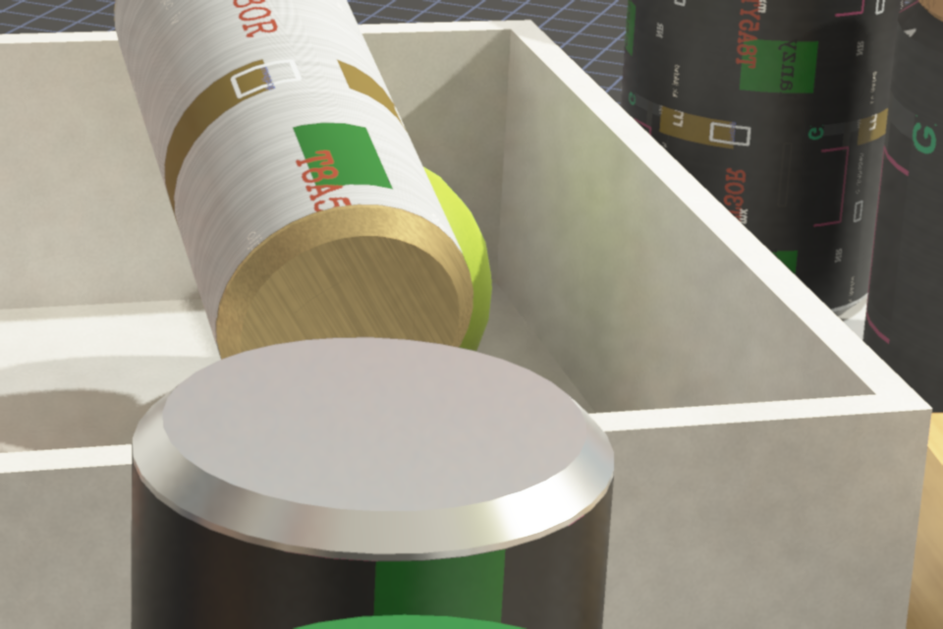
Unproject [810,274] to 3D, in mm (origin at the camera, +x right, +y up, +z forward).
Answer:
(91, 11, 742)

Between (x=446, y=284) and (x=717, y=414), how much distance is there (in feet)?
0.247

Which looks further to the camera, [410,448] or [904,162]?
[904,162]

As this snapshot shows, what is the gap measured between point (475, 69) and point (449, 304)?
18.8cm

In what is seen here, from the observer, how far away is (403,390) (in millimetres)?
389

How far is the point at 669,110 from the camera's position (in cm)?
73.3

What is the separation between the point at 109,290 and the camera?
73.2 centimetres

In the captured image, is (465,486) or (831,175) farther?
(831,175)

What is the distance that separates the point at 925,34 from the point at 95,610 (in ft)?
0.918

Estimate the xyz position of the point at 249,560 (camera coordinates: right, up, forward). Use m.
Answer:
(-0.028, -0.031, 0.355)

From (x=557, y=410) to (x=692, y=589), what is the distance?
136mm

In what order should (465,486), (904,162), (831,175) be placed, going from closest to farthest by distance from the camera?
1. (465,486)
2. (904,162)
3. (831,175)

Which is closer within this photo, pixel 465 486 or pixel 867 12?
pixel 465 486

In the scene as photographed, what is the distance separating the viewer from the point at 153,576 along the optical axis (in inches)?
14.56

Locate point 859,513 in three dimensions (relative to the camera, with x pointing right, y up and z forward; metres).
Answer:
(0.072, -0.037, 0.517)

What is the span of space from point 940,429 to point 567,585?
9.21 inches

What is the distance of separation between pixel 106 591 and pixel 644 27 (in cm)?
30.3

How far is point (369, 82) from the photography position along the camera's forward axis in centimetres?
59.5

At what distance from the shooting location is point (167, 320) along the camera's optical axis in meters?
0.724

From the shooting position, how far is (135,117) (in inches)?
28.19

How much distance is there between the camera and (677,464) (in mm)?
502

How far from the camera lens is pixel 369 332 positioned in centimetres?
55.8

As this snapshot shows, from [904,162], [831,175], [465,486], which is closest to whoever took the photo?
[465,486]
